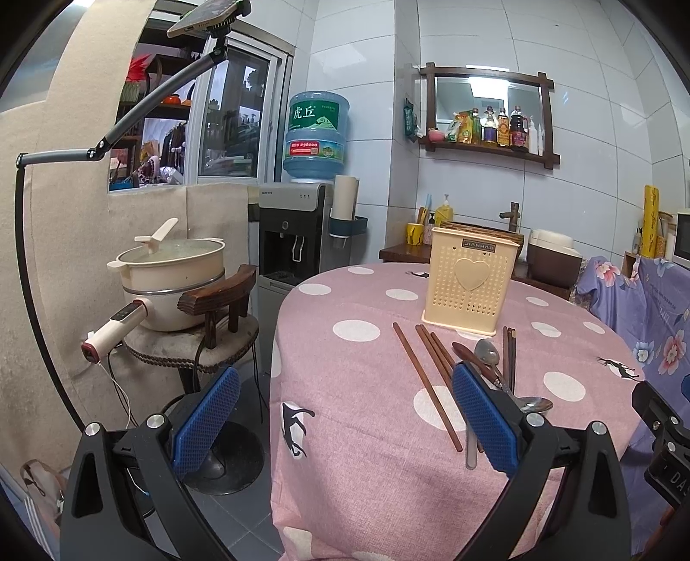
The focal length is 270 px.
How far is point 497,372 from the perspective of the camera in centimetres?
28.0

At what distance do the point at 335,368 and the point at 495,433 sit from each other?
0.246 metres

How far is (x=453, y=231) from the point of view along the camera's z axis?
37.9cm

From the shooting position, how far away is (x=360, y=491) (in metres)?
0.157

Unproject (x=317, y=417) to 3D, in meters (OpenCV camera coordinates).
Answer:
(-0.027, 0.121, 0.231)

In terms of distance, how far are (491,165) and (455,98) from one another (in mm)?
445

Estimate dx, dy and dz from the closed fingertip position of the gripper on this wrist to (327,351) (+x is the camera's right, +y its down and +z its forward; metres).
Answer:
(-0.023, 0.045, 0.205)

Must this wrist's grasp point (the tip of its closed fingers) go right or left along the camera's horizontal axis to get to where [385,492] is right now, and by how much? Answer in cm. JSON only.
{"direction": "right", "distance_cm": 3.0}

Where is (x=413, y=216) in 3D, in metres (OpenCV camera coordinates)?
(0.374, -0.404, 1.389)

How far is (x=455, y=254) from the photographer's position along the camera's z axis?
377 mm

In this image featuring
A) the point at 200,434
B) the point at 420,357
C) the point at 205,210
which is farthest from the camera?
the point at 205,210

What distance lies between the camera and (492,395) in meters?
0.079

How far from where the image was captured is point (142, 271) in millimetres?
420

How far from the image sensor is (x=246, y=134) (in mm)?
1013

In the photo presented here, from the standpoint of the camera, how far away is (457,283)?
15.35 inches

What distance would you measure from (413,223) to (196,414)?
1464 millimetres

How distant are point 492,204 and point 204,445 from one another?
1.463 meters

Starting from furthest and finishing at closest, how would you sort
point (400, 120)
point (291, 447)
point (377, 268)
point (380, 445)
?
point (400, 120) > point (377, 268) > point (291, 447) > point (380, 445)

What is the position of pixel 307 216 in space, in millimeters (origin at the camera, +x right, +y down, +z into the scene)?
(-141, -272, 951)

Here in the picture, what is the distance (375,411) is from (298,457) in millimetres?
93

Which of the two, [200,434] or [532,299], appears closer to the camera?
[200,434]

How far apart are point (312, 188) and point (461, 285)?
0.702 meters

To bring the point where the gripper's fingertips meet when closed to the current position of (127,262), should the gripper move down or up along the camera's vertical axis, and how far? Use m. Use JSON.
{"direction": "up", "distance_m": 0.092}

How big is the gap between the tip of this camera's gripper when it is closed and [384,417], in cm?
13.3

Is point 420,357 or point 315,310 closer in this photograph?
point 420,357

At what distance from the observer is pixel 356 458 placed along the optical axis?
18.5 cm

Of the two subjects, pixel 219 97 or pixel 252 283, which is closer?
pixel 252 283
